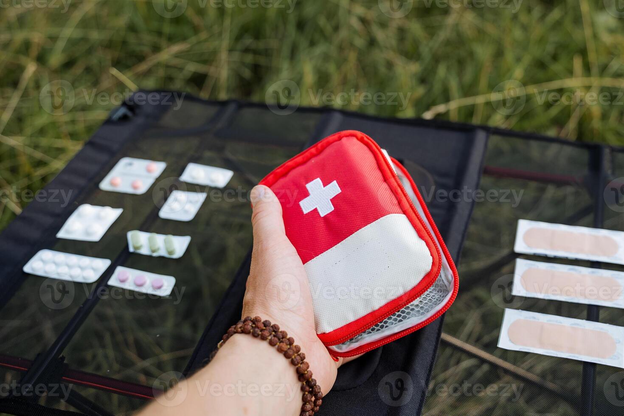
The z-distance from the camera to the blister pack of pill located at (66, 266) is 831 mm.
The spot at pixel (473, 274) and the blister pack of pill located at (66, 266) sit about 431 mm from each other.
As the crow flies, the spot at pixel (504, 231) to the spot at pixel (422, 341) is 175 mm.
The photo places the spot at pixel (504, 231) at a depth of 835 mm.
